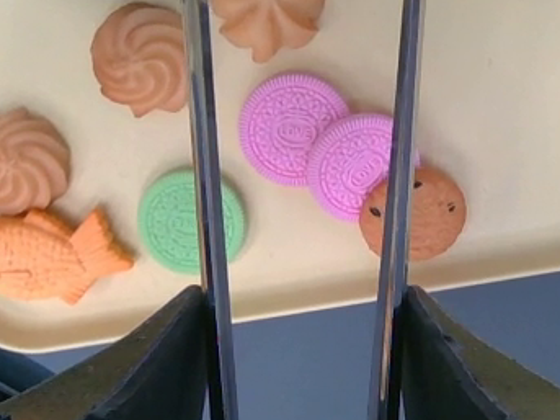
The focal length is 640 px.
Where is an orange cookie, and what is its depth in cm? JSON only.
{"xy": [28, 255], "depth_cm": 25.0}
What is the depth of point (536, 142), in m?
0.253
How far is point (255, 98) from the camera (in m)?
0.241
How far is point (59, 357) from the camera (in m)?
0.289
